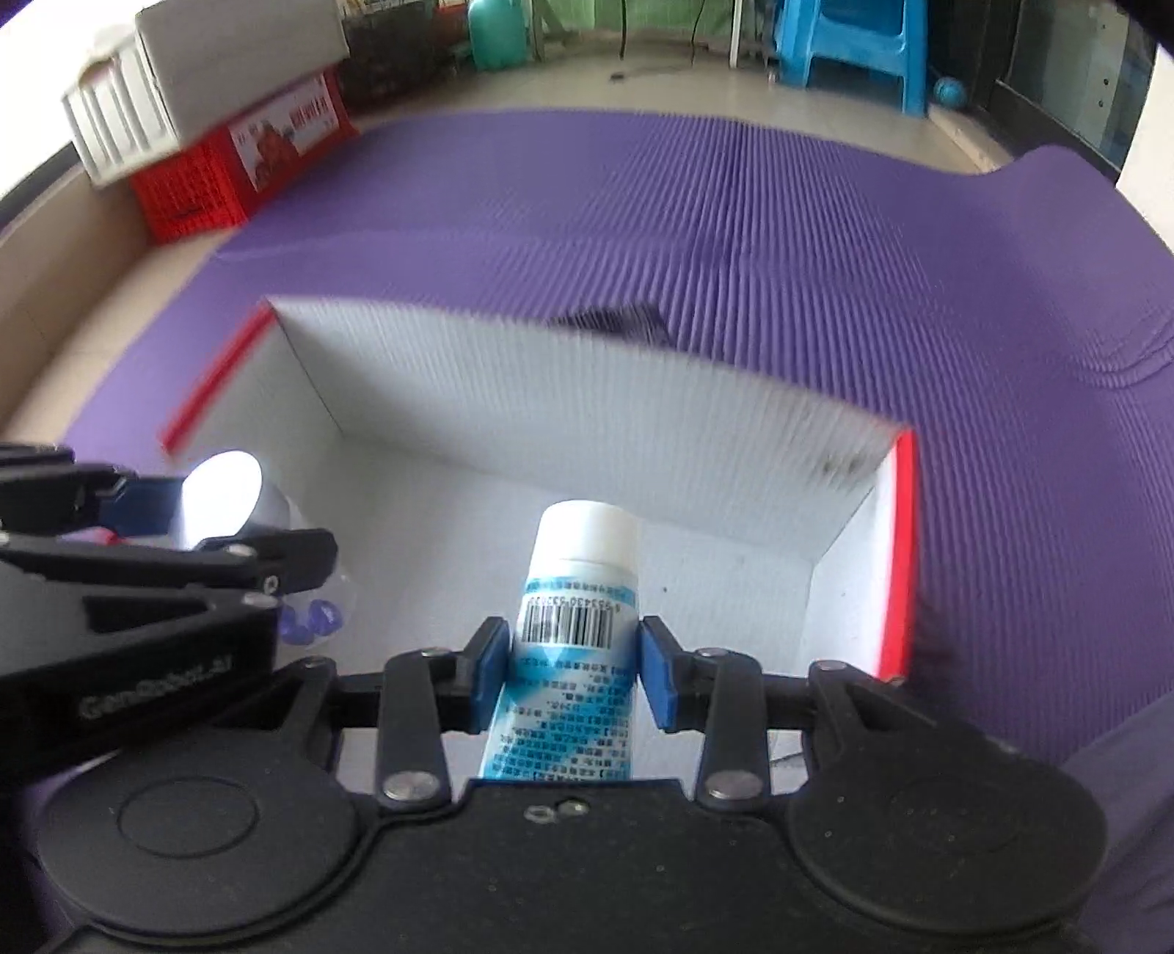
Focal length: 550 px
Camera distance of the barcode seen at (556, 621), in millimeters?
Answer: Looks like 132mm.
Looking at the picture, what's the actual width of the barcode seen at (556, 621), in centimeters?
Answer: My estimate is 1.1cm.
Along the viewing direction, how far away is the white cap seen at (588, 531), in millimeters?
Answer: I'd say 147mm.
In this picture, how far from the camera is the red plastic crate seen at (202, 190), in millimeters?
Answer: That's 551mm.
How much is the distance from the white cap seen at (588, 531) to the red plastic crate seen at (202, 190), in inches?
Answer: 32.1in
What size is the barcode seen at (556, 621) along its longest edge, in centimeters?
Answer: It's 2.3cm long.
